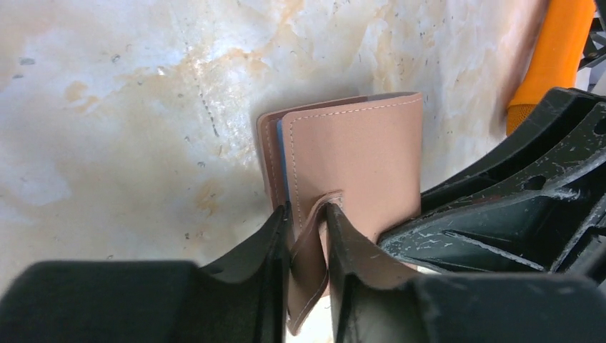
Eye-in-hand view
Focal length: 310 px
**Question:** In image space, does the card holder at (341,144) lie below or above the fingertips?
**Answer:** above

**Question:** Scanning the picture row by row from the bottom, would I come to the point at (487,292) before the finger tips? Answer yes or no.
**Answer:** yes

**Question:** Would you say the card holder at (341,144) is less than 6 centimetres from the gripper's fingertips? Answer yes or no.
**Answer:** yes

